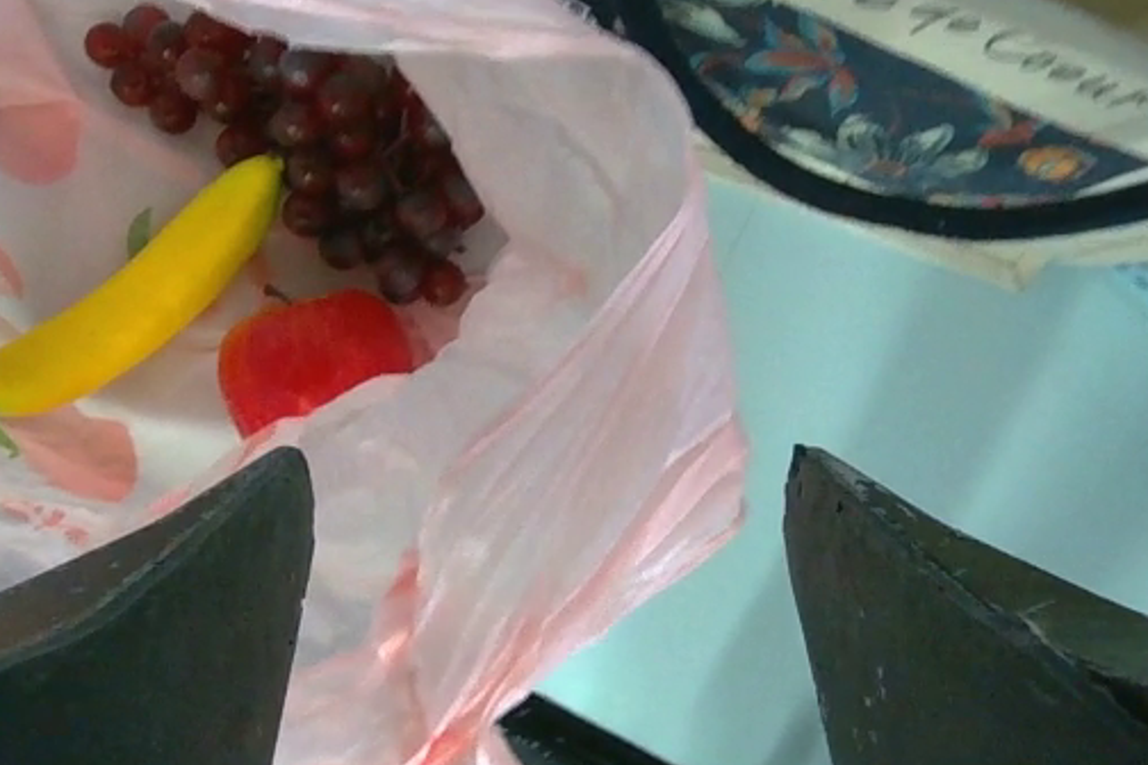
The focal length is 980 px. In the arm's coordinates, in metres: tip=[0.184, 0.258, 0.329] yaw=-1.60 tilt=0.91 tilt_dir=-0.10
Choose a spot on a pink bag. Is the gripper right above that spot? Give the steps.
Pink bag: at (513, 511)
Going straight down, the gripper lands at: (532, 449)
Error right in the image: about -0.004 m
Error up in the image: about -0.012 m
Image right, in the arm's axes = (cos(yaw), sin(yaw)) = (cos(-1.60), sin(-1.60)) = (-0.029, -1.000)
Image up, in the arm's axes = (-sin(yaw), cos(yaw)) = (1.000, -0.029)
Move = error right * image right + error up * image up = -0.004 * (-0.029, -1.000) + (-0.012) * (1.000, -0.029) = (-0.012, 0.004) m
New position = tip + move = (0.184, 0.258) + (-0.012, 0.004) = (0.172, 0.262) m
Length of the move = sqrt((-0.012)^2 + 0.004^2) = 0.013 m
Lined up (within 0.02 m)? 0.013 < 0.02, so yes
